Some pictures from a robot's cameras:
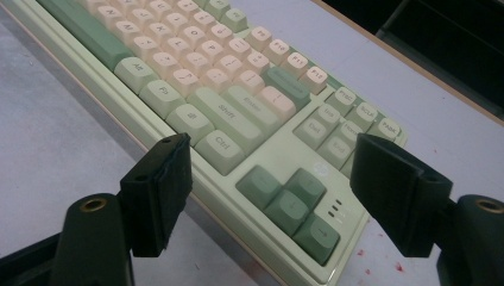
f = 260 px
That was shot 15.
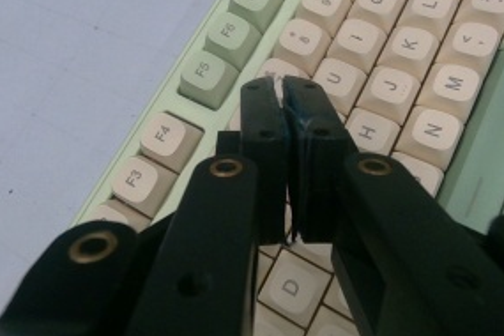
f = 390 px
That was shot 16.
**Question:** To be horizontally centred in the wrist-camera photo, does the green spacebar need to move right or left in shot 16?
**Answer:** Left.

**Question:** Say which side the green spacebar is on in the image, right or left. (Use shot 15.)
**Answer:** Left.

